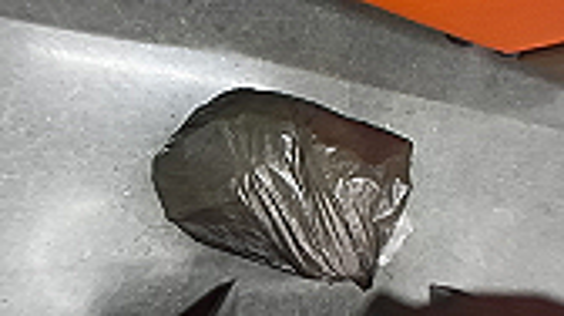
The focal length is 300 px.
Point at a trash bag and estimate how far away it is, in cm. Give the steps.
Location: (276, 186)
Opposite edges: (170, 143), (400, 220)
Size in pixels = sqrt((400 - 170)^2 + (220 - 143)^2) = 243 px
Real size: about 29.3 cm
Depth = focal length * real size / size in pixels = 300 * 29.3 / 243 = 36.2 cm
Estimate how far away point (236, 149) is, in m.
0.361
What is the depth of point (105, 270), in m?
0.491
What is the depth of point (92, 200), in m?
0.481
